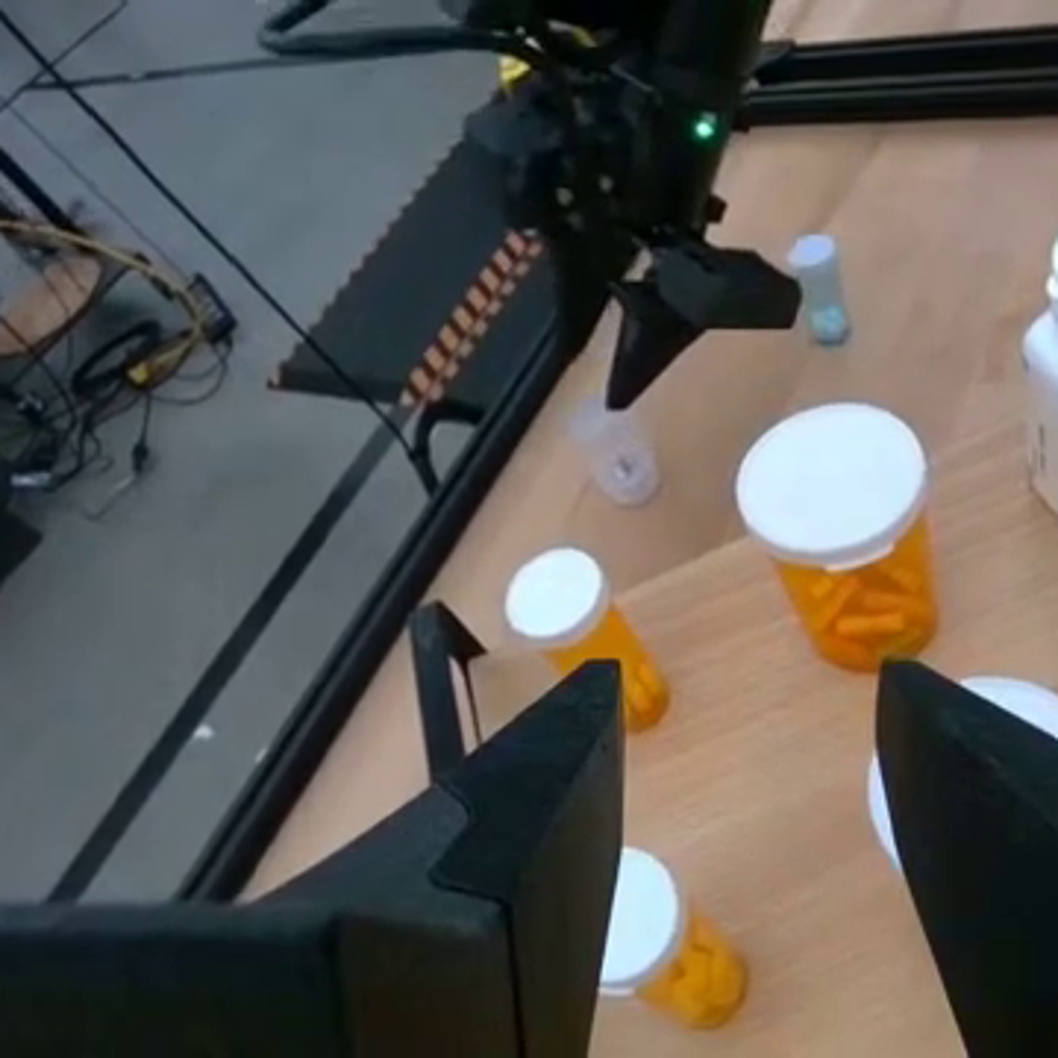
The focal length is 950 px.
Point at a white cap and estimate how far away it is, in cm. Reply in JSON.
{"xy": [836, 468], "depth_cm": 22.7}
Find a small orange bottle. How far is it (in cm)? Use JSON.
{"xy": [671, 959], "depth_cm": 18.4}
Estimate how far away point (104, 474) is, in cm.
236.9
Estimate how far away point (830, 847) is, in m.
0.24
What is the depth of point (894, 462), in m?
0.22
